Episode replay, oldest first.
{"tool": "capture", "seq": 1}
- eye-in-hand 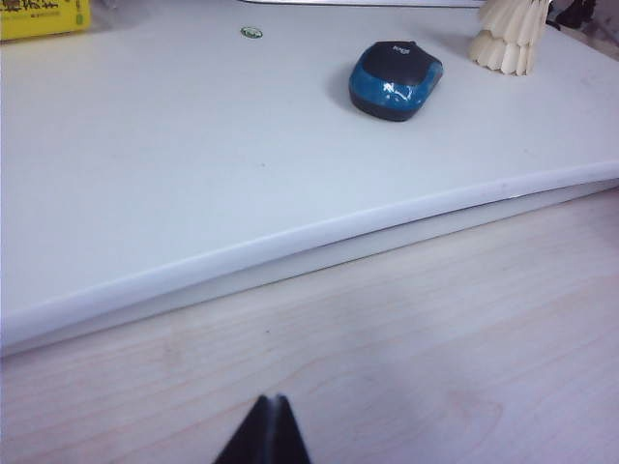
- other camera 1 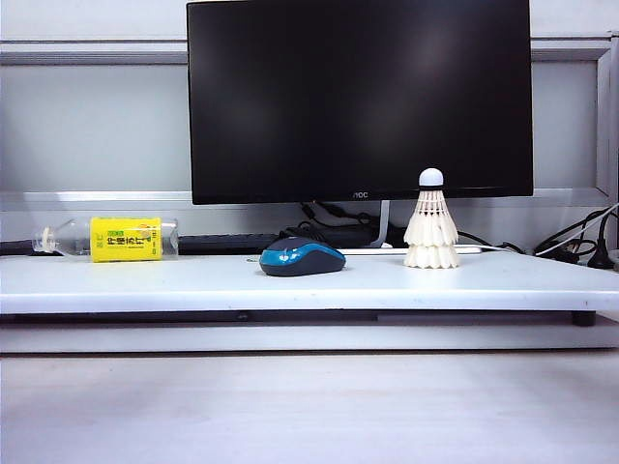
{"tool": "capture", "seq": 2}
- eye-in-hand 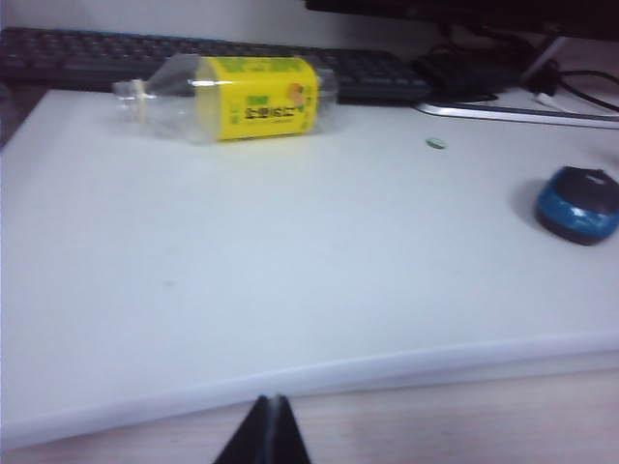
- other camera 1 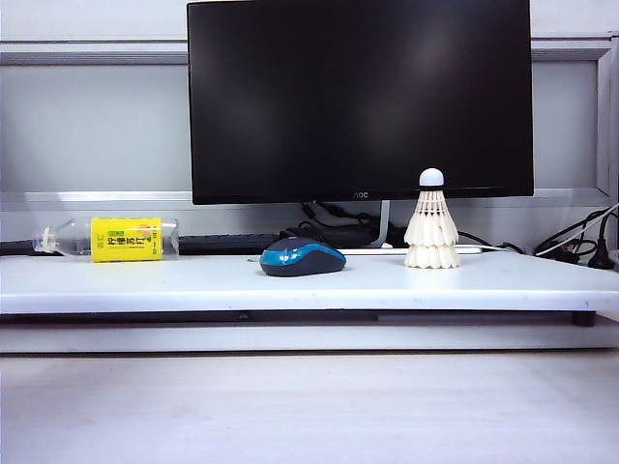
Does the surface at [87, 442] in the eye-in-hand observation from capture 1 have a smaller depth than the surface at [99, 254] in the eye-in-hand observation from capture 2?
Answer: Yep.
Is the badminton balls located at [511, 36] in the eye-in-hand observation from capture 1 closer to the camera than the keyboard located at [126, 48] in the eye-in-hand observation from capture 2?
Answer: Yep.
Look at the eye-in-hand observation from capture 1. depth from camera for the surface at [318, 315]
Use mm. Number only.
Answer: 249
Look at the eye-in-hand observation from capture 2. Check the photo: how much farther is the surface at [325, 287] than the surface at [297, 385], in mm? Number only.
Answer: 43
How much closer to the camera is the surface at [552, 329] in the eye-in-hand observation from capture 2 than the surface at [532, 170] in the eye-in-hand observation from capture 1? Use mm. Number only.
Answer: 46
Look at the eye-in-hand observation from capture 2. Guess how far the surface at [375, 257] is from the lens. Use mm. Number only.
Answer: 270
